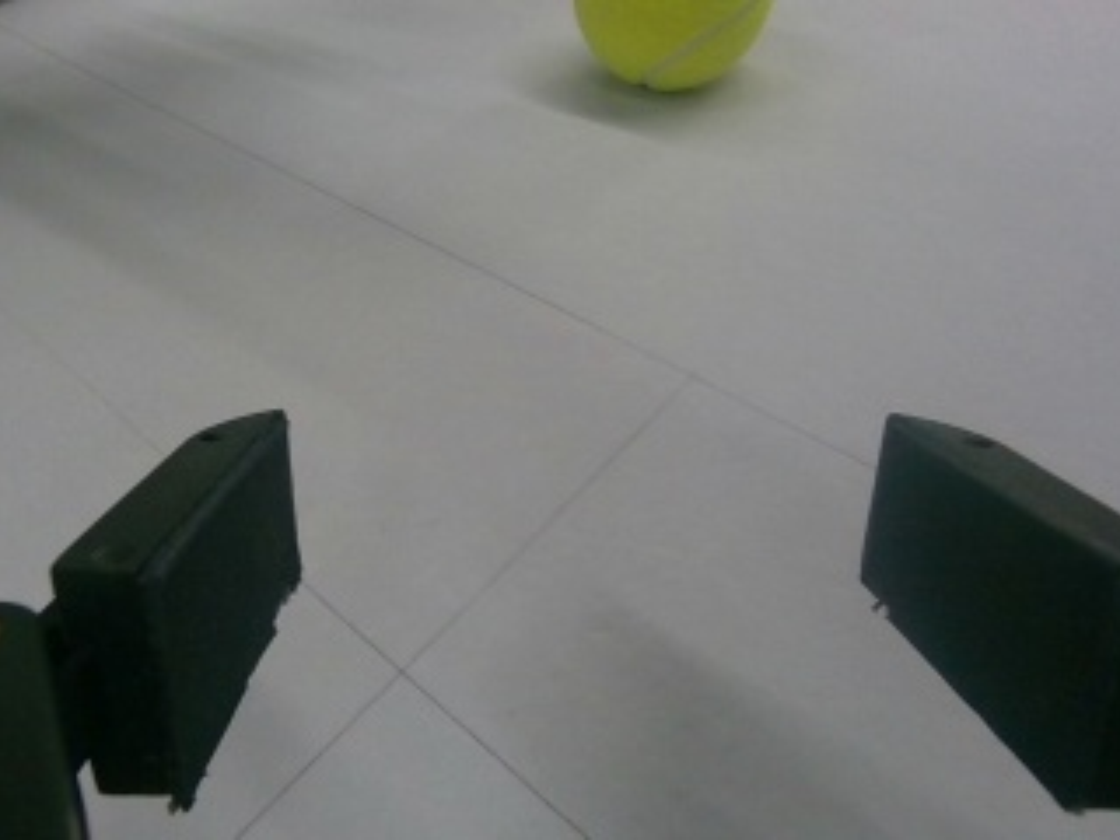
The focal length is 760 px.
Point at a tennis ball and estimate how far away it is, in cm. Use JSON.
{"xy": [666, 43], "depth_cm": 23.9}
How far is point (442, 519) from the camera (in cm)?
15.6
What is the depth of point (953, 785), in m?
0.117
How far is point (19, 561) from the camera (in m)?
0.155
